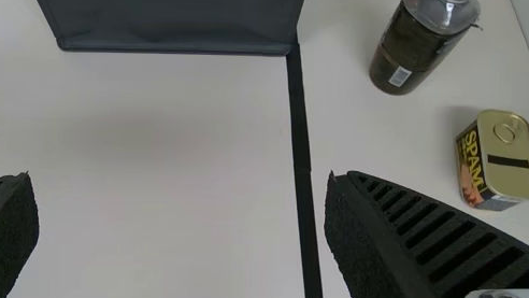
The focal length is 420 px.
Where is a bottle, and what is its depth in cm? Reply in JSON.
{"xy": [437, 13], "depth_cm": 41.1}
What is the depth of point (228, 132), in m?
0.492
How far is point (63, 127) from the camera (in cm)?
49.2
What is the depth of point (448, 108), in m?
0.513
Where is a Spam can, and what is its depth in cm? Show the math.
Location: (496, 152)
Edges: (486, 110), (505, 209)
Size in the image = sqrt((505 - 486)^2 + (209 - 110)^2) = 101 px
True size ≈ 10.8 cm
Distance from the camera = focal length * true size / size in the image = 420 * 10.8 / 101 = 44.9 cm
